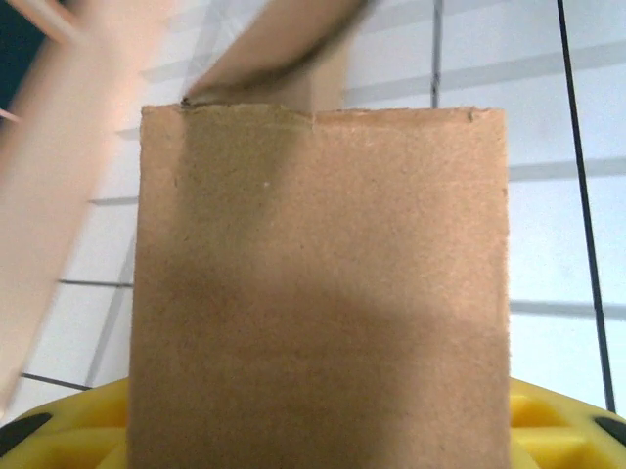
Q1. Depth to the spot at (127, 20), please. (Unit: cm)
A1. 52.2 centimetres

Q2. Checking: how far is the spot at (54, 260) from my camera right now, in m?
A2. 0.427 metres

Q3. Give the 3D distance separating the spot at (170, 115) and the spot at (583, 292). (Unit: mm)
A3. 264 millimetres

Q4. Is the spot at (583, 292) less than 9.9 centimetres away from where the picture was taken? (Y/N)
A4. N

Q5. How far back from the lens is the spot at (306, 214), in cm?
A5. 5.4 centimetres

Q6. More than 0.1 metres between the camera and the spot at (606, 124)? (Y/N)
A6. Y

